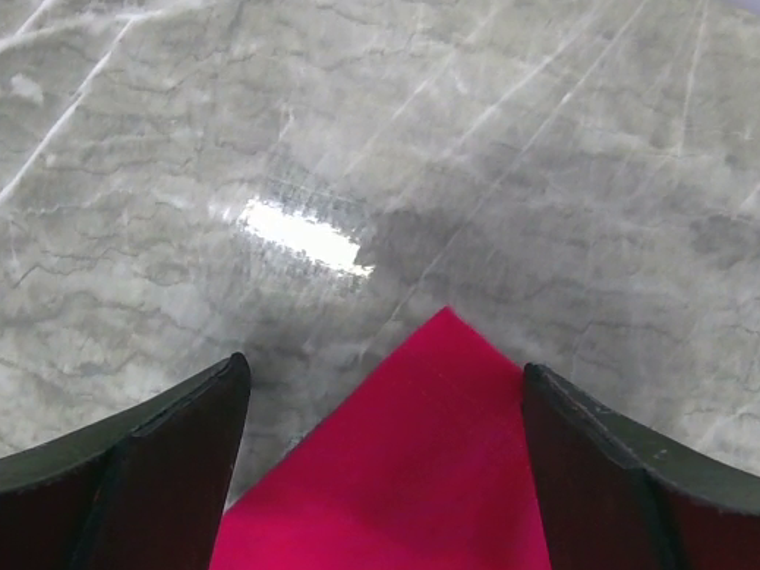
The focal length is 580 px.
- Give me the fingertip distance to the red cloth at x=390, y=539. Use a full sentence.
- The separation between the fingertips and the red cloth at x=390, y=539 measures 1.9 in.
